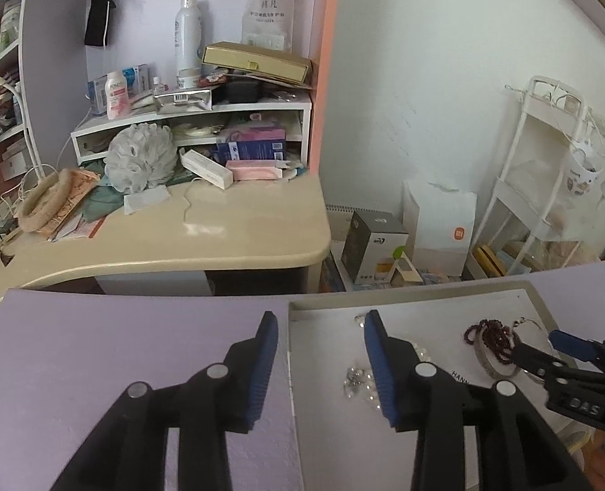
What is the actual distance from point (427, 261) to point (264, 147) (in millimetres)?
604

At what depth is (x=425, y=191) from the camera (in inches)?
29.09

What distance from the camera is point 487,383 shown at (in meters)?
0.190

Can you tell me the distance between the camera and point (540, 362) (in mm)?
127

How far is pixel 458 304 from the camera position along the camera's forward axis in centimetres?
25.2

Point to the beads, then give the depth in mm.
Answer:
(493,341), 221 mm

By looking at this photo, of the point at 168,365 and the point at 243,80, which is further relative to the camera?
the point at 243,80

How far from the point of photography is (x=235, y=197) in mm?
405

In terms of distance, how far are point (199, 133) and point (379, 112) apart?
43.9 cm

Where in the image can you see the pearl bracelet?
(359,383)

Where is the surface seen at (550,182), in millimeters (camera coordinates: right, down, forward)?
(634, -170, 482)

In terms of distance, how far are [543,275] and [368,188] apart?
548 millimetres

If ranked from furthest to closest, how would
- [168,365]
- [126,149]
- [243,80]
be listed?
[243,80] > [126,149] > [168,365]

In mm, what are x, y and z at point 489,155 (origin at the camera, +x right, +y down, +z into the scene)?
(577, -287, 685)

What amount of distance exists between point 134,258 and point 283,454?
283mm

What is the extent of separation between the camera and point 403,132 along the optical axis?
2.156 feet

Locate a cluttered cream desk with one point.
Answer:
[233, 228]

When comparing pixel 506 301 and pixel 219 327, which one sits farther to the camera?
pixel 506 301

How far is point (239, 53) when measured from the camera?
0.389 meters

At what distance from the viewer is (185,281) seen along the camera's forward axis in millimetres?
349
